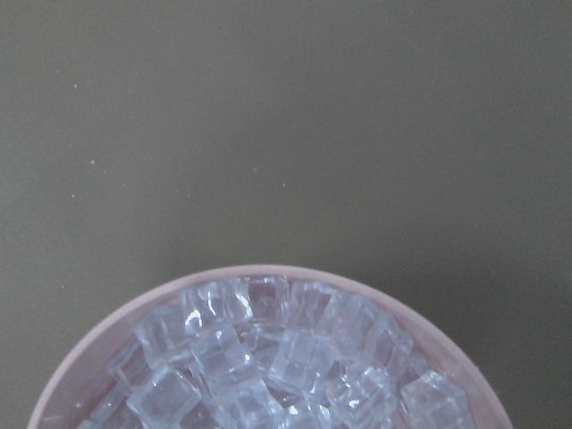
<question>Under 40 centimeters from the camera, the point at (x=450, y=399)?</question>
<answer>Yes</answer>
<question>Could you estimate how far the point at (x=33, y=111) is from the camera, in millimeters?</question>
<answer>The depth of the point at (x=33, y=111) is 265 millimeters.</answer>
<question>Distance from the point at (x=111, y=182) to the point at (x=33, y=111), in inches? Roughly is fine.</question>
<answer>The direct distance between the point at (x=33, y=111) and the point at (x=111, y=182) works out to 3 inches.</answer>
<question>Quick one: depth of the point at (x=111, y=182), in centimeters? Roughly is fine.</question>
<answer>The camera sees the point at (x=111, y=182) at a depth of 26 centimeters.</answer>
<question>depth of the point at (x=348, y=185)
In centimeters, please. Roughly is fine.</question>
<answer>From the lens, the point at (x=348, y=185) is about 25 centimeters away.</answer>
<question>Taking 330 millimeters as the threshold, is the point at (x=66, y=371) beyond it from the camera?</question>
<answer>No</answer>
